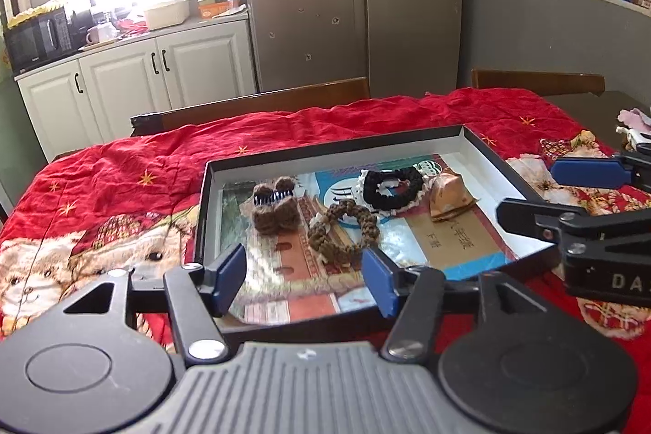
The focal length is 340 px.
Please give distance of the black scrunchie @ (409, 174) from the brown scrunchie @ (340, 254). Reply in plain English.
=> Straight-line distance, the black scrunchie @ (409, 174) to the brown scrunchie @ (340, 254): 0.121 m.
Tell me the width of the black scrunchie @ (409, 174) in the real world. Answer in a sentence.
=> A gripper closing on the black scrunchie @ (409, 174) needs an opening of about 0.060 m.
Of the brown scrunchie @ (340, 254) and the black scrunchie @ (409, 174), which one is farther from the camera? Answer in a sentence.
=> Comparing the black scrunchie @ (409, 174) with the brown scrunchie @ (340, 254), the object at greater depth is the black scrunchie.
